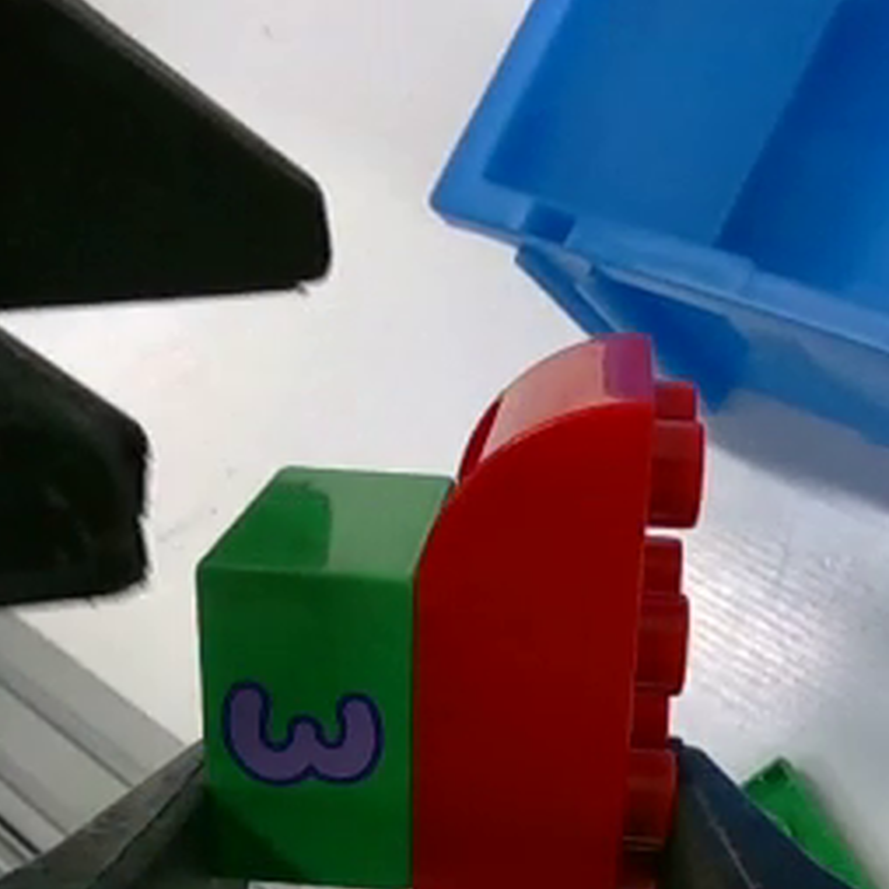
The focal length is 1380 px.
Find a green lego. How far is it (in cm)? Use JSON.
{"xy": [309, 579], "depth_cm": 11.6}
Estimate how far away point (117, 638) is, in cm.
49.8
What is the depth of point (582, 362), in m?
0.127
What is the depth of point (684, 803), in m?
0.124
